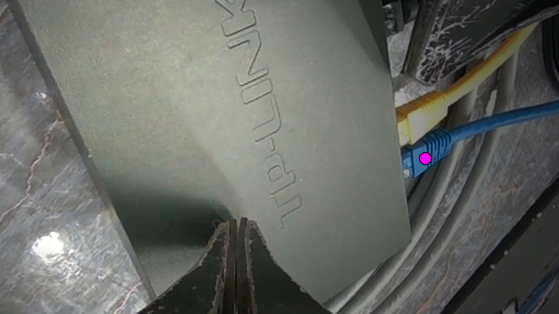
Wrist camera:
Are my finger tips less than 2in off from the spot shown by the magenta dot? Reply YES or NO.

NO

